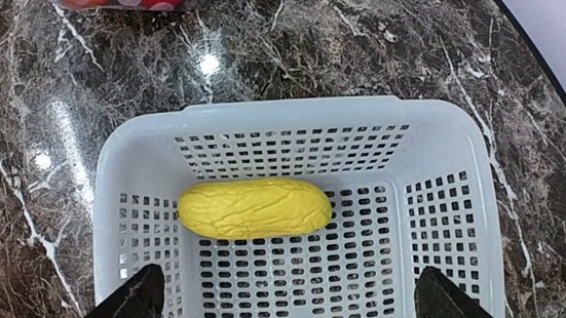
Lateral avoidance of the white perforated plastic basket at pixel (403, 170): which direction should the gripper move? Left.
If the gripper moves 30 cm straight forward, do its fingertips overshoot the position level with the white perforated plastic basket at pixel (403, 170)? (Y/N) Y.
